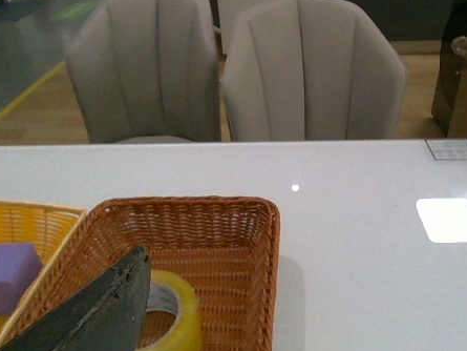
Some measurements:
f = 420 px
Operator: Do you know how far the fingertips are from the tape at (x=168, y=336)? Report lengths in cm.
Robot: about 32.5 cm
